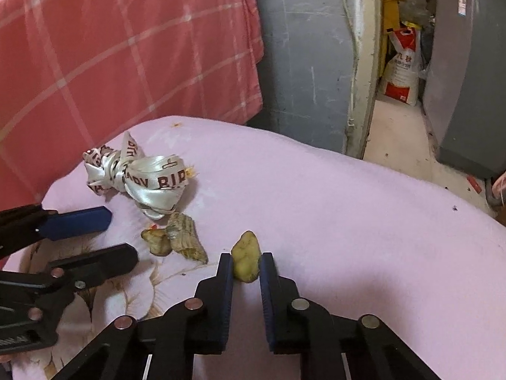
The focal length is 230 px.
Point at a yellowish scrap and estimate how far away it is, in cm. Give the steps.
Location: (245, 254)
Endpoints: (232, 258), (261, 255)
Apparent size = √((261 − 232)² + (258 − 255)²) = 29 px
Physical size ≈ 1.5 cm
Distance from the camera = focal length × physical size ÷ apparent size = 230 × 1.5 ÷ 29 = 11.9 cm
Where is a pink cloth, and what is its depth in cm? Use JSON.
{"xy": [357, 220], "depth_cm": 12.2}
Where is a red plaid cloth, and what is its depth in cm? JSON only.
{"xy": [114, 45], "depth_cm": 19.9}
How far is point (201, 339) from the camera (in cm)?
6.6
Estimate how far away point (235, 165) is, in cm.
16.9
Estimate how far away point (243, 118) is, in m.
0.490
